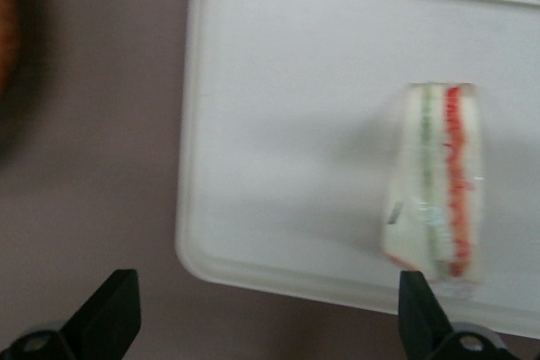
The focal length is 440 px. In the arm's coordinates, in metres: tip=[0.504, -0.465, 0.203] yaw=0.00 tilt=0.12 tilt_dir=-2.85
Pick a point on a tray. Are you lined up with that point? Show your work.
Tray: at (280, 84)
Spot straight below the gripper: (317, 149)
Offset right in the image ≈ -0.029 m
Offset up in the image ≈ 0.052 m
Image right, in the arm's axes = (cos(yaw), sin(yaw)) = (cos(0.00), sin(0.00)) = (1.000, 0.000)
Image up, in the arm's axes = (-sin(yaw), cos(yaw)) = (0.000, 1.000)
Move = offset right · image right + offset up · image up = -0.029 · (1.000, 0.000) + 0.052 · (0.000, 1.000) = (-0.029, 0.052) m
Target = tip + move = (0.504, -0.465) + (-0.029, 0.052) = (0.475, -0.413) m
Distance to move = √((-0.029)² + 0.052²) = 0.060 m
Lined up (within 0.02 m)? 0.060 ≥ 0.02, so no
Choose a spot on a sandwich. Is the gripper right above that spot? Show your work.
Sandwich: at (440, 185)
Spot straight below the gripper: (317, 149)
Offset right in the image ≈ 0.093 m
Offset up in the image ≈ -0.019 m
Image right, in the arm's axes = (cos(yaw), sin(yaw)) = (cos(0.00), sin(0.00)) = (1.000, 0.000)
Image up, in the arm's axes = (-sin(yaw), cos(yaw)) = (0.000, 1.000)
Move = offset right · image right + offset up · image up = 0.093 · (1.000, 0.000) + (-0.019) · (0.000, 1.000) = (0.093, -0.019) m
Target = tip + move = (0.504, -0.465) + (0.093, -0.019) = (0.597, -0.484) m
Distance to move = √(0.093² + (-0.019)²) = 0.095 m
Lined up (within 0.02 m)? 0.095 ≥ 0.02, so no
